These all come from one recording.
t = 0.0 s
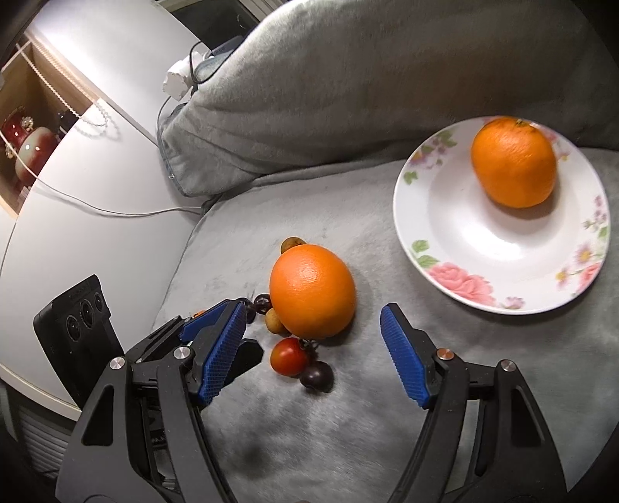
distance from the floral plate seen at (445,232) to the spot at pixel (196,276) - 36 cm
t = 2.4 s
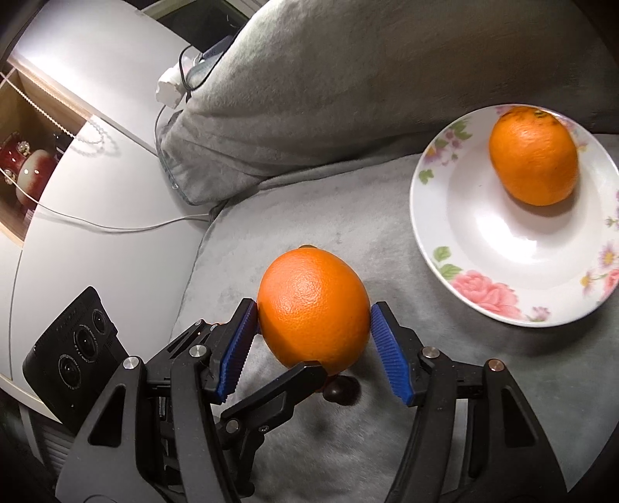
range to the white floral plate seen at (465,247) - 13 cm
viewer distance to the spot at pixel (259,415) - 8 cm
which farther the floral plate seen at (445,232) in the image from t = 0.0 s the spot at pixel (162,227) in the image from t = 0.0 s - the spot at pixel (162,227) in the image from t = 0.0 s
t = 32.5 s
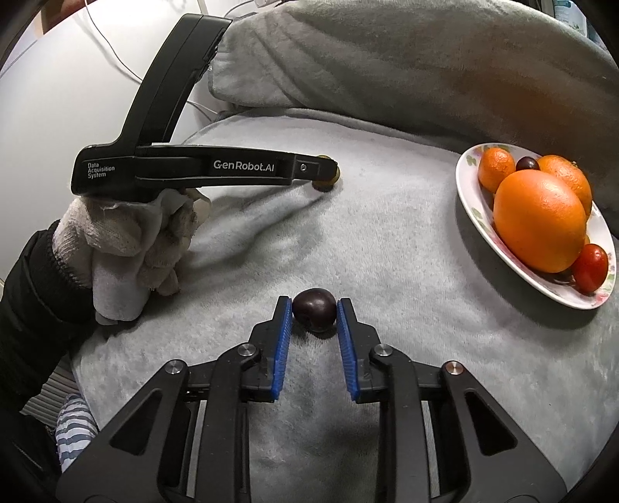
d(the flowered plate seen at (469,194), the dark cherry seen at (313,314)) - 14 cm
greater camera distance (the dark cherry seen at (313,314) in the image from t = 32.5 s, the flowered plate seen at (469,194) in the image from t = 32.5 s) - the flowered plate
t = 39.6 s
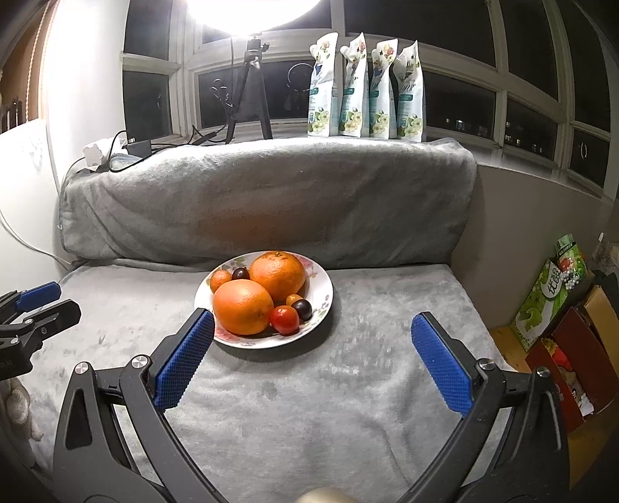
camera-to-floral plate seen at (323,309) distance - 27 cm
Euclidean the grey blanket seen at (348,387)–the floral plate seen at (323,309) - 9 cm
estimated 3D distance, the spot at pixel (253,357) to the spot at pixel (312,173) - 24 cm
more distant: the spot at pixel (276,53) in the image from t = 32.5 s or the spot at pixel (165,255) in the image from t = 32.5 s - the spot at pixel (276,53) in the image from t = 32.5 s
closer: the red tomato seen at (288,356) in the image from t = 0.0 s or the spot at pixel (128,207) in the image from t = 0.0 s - the red tomato seen at (288,356) in the image from t = 0.0 s
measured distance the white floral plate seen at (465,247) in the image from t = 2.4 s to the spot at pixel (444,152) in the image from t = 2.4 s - 8 cm
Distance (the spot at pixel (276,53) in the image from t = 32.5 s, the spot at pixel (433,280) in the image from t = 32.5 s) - 35 cm
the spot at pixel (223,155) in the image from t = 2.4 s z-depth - 34 cm
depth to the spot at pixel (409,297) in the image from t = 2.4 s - 16 cm
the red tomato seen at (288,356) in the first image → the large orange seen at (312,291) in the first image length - 6 cm
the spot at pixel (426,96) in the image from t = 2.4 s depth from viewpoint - 15 cm
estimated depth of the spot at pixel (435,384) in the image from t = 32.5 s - 6 cm
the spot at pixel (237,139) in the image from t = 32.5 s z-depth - 32 cm
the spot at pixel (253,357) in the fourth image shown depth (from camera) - 24 cm
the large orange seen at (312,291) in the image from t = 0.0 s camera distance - 15 cm
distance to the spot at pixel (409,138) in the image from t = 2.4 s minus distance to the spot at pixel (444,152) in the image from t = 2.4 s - 4 cm
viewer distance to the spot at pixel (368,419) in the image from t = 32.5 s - 9 cm
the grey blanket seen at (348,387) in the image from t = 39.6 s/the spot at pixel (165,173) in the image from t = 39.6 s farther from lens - the spot at pixel (165,173) in the image from t = 39.6 s
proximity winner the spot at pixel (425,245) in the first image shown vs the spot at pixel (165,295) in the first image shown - the spot at pixel (425,245) in the first image shown
